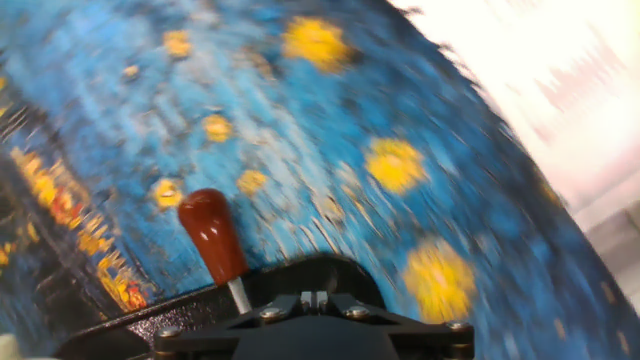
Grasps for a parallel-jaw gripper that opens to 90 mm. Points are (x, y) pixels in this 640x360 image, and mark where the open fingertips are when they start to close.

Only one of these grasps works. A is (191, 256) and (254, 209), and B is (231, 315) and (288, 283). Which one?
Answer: A

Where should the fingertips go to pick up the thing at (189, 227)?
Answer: [[199, 260], [255, 227]]

